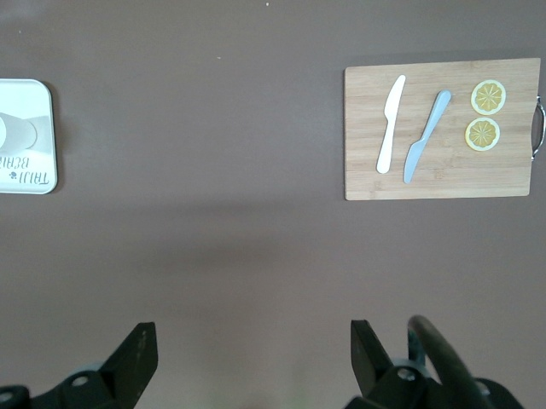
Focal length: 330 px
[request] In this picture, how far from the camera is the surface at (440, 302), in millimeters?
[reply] about 642 mm
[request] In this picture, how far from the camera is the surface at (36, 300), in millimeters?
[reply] about 700 mm
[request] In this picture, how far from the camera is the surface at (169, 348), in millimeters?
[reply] about 695 mm
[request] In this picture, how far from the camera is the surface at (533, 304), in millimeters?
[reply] about 630 mm
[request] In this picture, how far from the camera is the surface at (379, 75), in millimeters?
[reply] about 577 mm
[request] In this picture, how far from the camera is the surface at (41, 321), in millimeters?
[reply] about 707 mm
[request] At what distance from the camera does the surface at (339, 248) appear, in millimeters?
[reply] about 640 mm
